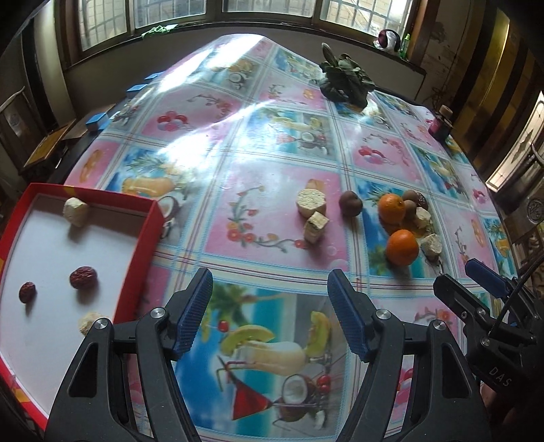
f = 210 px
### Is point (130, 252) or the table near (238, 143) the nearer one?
Should be point (130, 252).

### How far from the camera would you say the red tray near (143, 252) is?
Roughly 13.9 centimetres from the viewpoint.

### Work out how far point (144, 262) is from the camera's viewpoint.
The depth is 14.2 centimetres.

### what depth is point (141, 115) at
Estimated at 24.3 centimetres.

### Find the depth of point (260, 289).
It's about 15.7 centimetres away.

